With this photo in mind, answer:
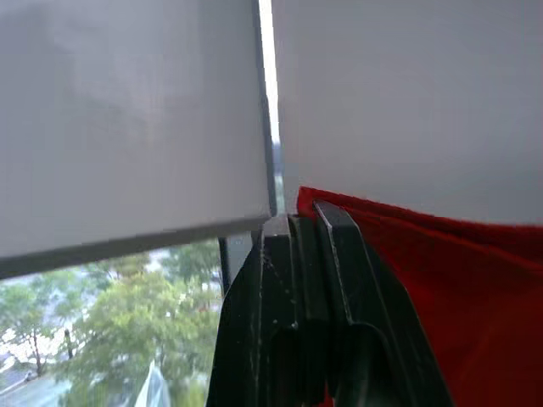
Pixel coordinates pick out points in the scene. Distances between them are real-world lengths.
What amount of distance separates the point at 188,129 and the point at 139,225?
0.21 m

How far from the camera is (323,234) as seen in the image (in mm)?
76

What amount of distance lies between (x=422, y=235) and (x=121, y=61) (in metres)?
0.62

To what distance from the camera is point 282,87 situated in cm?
71.1

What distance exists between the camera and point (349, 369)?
2.37 inches

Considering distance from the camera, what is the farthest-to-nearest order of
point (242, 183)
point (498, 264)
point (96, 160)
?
1. point (242, 183)
2. point (96, 160)
3. point (498, 264)

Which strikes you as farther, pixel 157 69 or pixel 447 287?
pixel 157 69

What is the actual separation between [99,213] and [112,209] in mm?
21

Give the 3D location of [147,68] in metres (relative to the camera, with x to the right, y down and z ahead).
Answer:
(-0.225, -0.242, 0.596)

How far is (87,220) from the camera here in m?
0.57

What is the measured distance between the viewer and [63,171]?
0.55 m

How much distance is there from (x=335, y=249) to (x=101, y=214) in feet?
1.98

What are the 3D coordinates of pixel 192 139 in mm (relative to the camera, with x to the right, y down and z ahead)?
(-157, -124, 655)

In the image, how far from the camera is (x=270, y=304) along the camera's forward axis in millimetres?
61

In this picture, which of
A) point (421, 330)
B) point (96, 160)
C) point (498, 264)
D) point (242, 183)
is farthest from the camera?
point (242, 183)

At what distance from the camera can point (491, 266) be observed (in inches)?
3.55

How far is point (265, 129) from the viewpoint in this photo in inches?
29.13

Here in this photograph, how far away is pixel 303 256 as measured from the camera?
0.07 metres

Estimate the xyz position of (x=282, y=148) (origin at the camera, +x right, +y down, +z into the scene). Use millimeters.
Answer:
(22, -118, 736)

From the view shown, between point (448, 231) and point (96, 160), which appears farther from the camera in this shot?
point (96, 160)

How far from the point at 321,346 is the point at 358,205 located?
4.9 cm
